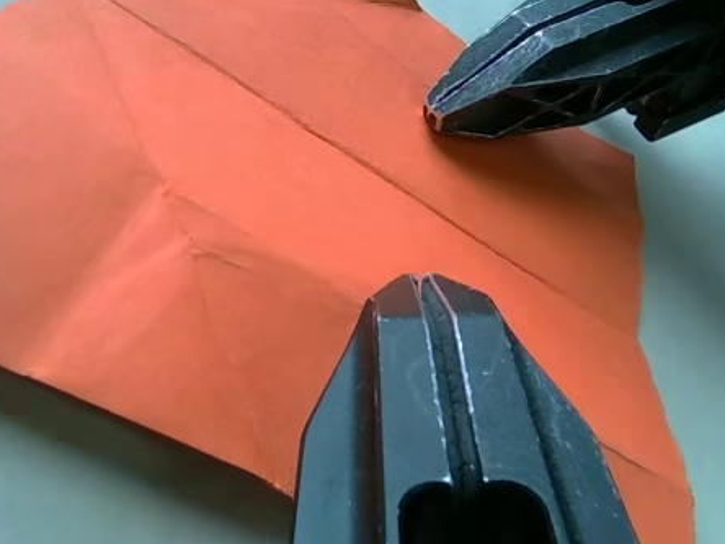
Compute the depth of the paper at (x=177, y=193) in camera coordinates. In centimeters, please.

10.1

camera to the spot at (x=214, y=268) distance pls
In centimeters, please.

9.7

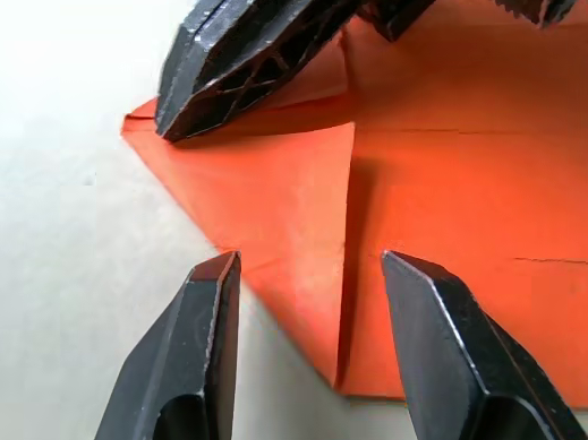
Compute the depth of the spot at (x=304, y=251) in camera coordinates. In centimeters, please.

11.0

camera to the spot at (x=70, y=242) distance pls
In centimeters, please.

12.0

